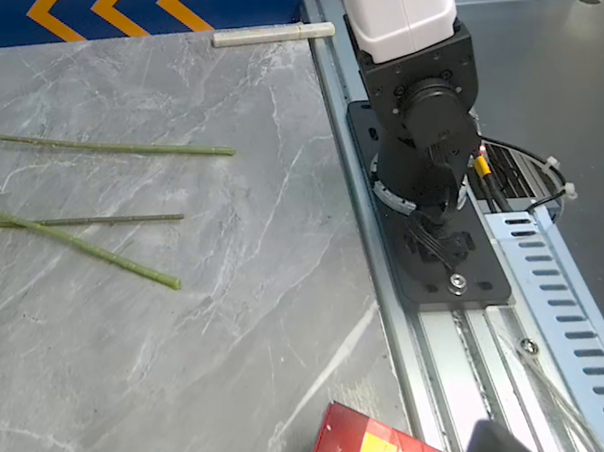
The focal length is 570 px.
The estimated depth of the spot at <20, 93> from the camera is 53.7 centimeters.
The estimated depth of the spot at <498, 365> from the camera is 39.9 centimeters.
Between the spot at <74, 396> and the spot at <267, 128>, the nearer to the camera turns out to be the spot at <74, 396>.
The range from the camera to the spot at <168, 175> is 47.8 centimeters.
In camera coordinates, the spot at <262, 373> has a depth of 38.0 centimeters.
The distance between the camera and the spot at <454, 333> comes out to 41.1 centimeters.
The segment joining the spot at <454, 333> and the spot at <20, 93> has a length of 44.3 centimeters.
